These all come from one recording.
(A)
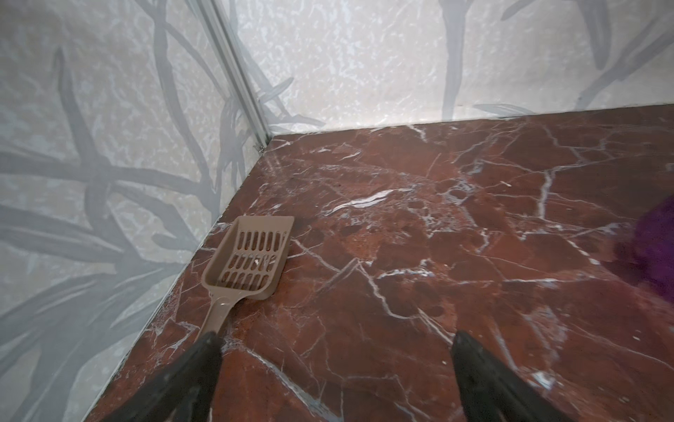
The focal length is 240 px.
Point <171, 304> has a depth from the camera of 0.275m.
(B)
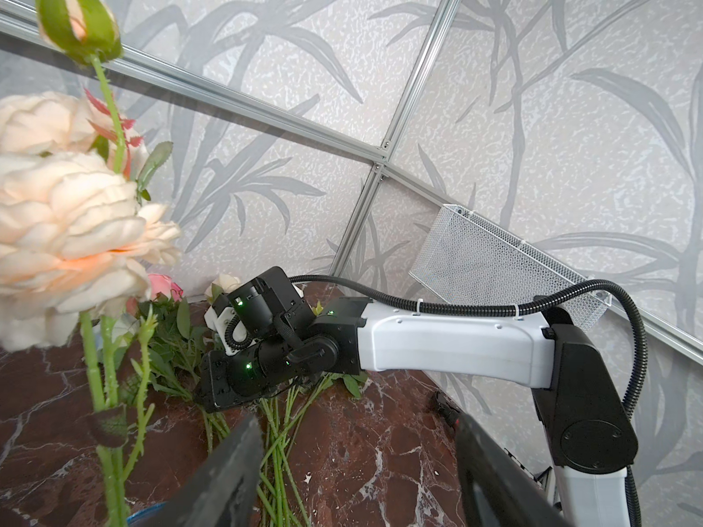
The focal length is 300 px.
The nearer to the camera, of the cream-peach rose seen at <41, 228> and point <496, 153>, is the cream-peach rose seen at <41, 228>.
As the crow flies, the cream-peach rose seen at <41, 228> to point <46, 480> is 0.399m.
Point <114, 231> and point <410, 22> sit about 0.794m from each other.
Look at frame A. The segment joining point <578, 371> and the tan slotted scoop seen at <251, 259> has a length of 0.306m.
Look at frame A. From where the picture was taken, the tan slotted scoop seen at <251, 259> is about 0.289m away.
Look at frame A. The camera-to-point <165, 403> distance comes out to 0.065m.
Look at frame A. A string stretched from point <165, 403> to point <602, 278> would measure 0.313m.
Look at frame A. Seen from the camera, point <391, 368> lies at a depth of 0.193m.
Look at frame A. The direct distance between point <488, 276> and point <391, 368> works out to 0.123m.
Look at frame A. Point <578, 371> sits 0.169m from the camera.
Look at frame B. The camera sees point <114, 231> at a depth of 0.113m.
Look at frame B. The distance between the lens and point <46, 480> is 0.329m.
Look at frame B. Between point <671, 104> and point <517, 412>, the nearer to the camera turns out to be point <671, 104>.
